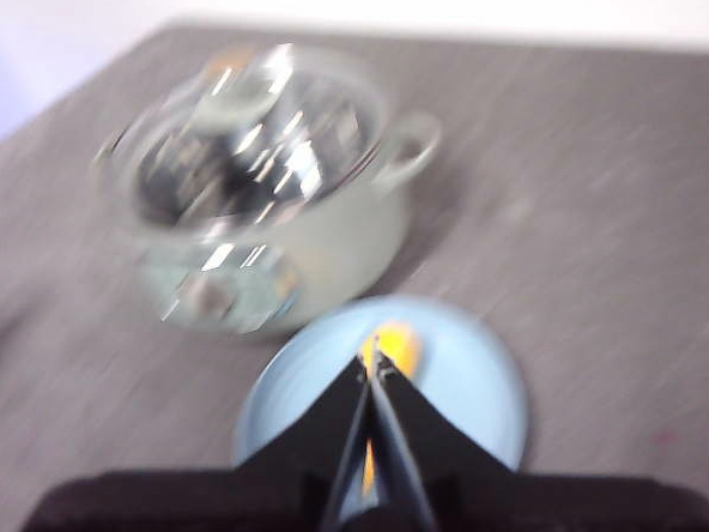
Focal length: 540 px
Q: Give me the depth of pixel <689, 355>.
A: Somewhere near 15.4in.
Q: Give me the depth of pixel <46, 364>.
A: Somewhere near 19.8in.
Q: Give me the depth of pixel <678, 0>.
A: Somewhere near 24.7in.
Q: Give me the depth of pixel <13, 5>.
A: Somewhere near 48.7in.
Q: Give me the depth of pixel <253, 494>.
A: Somewhere near 2.2in.
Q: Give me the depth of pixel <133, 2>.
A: Somewhere near 42.1in.
